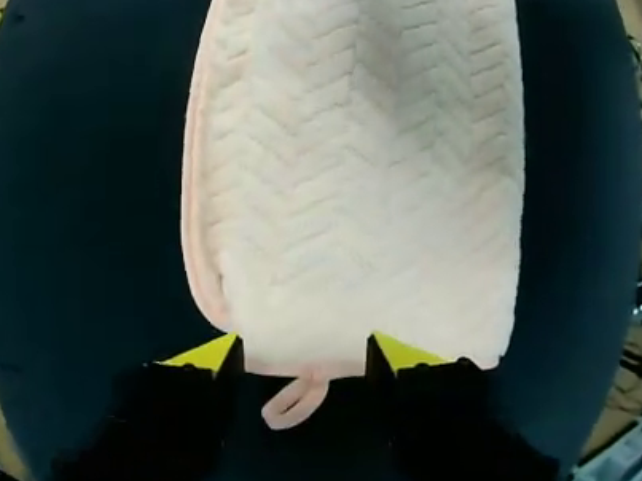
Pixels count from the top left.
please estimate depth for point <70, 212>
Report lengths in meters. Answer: 0.159 m
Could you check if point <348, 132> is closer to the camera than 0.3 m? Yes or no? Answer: yes
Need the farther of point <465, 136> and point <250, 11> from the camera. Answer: point <465, 136>
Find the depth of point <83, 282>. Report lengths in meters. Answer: 0.165 m
